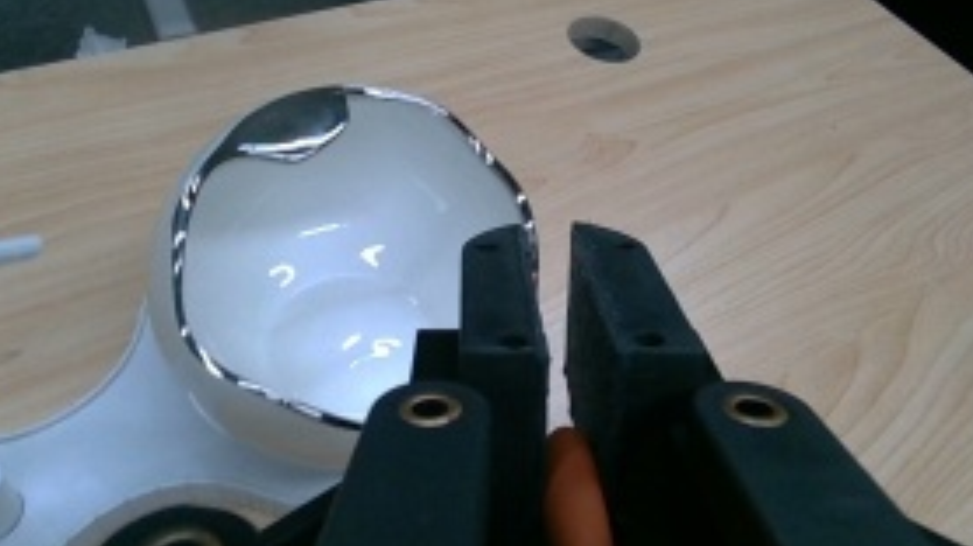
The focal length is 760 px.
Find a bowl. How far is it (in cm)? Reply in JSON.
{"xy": [330, 201], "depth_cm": 30.6}
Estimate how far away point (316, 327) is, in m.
0.308
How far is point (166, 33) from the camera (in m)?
1.349
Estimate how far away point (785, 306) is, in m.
0.385
